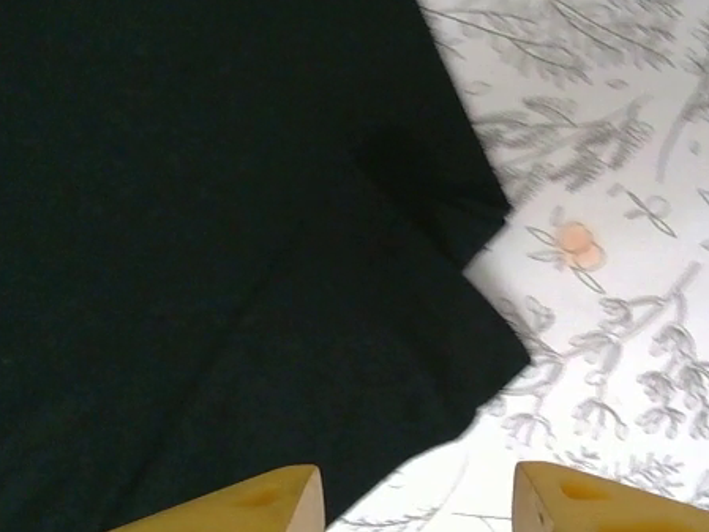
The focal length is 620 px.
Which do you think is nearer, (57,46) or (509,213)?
(509,213)

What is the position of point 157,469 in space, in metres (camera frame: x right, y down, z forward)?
(-0.068, 0.071, 0.221)

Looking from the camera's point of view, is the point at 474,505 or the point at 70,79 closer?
the point at 474,505

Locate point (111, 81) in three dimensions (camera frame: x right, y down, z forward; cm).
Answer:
(-8.9, -6.8, 23.2)

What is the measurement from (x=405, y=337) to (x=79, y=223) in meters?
0.125

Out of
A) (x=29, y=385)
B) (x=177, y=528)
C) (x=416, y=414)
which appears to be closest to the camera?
(x=177, y=528)

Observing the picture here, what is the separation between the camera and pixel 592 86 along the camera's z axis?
203 millimetres

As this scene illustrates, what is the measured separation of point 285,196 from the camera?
21.8 centimetres

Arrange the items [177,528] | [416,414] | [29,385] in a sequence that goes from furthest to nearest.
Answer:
1. [29,385]
2. [416,414]
3. [177,528]

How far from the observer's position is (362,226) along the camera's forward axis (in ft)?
0.695

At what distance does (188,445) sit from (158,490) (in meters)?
0.019

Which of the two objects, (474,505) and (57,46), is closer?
(474,505)

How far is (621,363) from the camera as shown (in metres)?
0.199

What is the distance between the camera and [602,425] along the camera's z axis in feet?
0.656

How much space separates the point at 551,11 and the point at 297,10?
90mm

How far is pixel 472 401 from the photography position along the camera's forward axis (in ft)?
0.668

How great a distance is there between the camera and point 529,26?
0.207 metres

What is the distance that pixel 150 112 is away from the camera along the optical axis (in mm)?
230

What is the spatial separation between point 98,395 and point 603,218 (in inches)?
7.33

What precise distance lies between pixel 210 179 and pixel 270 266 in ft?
0.127

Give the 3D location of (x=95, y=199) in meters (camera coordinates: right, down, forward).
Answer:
(-0.093, -0.024, 0.231)

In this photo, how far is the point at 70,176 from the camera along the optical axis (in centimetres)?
23.2

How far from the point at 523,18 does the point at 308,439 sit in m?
0.162
